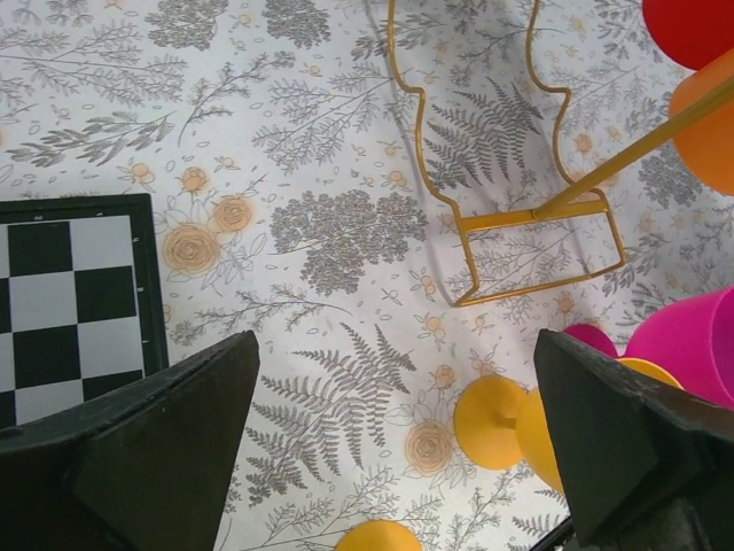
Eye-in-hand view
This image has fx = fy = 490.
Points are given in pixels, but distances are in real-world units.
Measure how far the point at <45, 313> and the point at <654, 257> are from each other.
Answer:
524 millimeters
Which lies at the greater depth: the point at <560, 431> or the point at <45, 313>?
Answer:
the point at <45, 313>
Roughly how far is the point at <518, 317> from the point at <348, 255> in the actual scene?
Answer:
161 millimeters
At what distance from the camera does the point at <348, 255> appear?
Answer:
407 millimeters
how far is it the point at <405, 192> to the point at <1, 127>
Answer:
303 millimeters
